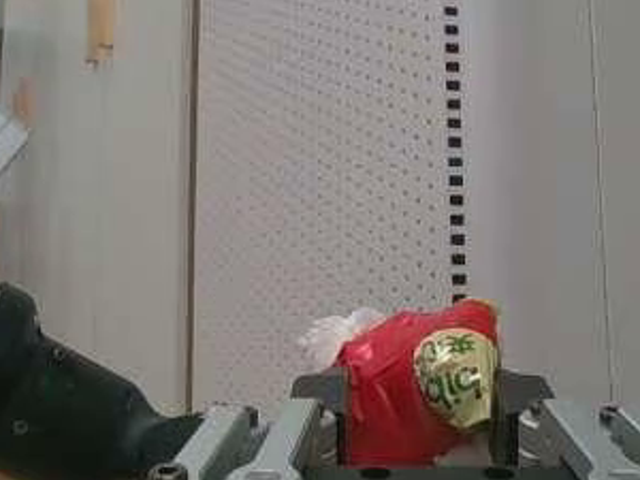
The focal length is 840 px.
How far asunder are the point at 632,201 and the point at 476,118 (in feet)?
0.515

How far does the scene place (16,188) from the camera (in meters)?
2.159

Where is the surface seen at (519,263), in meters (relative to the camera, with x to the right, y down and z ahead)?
(0.139, 0.016, 0.574)

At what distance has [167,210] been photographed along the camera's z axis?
111.6cm

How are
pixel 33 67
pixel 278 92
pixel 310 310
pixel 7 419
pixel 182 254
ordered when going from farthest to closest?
pixel 33 67 > pixel 182 254 > pixel 278 92 > pixel 310 310 > pixel 7 419

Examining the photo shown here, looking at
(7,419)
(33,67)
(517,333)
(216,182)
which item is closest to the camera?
(7,419)

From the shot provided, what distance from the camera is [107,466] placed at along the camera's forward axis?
0.305m

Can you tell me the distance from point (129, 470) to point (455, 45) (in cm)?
40.0

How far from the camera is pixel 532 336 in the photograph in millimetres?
574

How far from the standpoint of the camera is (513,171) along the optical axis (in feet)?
1.900

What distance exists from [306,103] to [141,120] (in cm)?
51.5

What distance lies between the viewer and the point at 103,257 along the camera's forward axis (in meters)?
1.378

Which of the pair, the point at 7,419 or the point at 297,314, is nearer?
the point at 7,419

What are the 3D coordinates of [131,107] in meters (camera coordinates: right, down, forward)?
(-0.286, -0.203, 1.288)

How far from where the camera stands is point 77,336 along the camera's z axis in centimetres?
149.0

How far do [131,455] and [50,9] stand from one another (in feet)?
5.915

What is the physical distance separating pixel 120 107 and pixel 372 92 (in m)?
0.753

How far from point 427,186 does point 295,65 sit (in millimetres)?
263

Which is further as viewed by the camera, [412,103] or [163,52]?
[163,52]

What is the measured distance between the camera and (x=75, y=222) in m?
1.562

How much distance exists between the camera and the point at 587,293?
0.604 metres

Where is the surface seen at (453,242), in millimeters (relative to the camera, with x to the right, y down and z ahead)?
(94, 1, 586)

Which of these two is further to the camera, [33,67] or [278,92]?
[33,67]
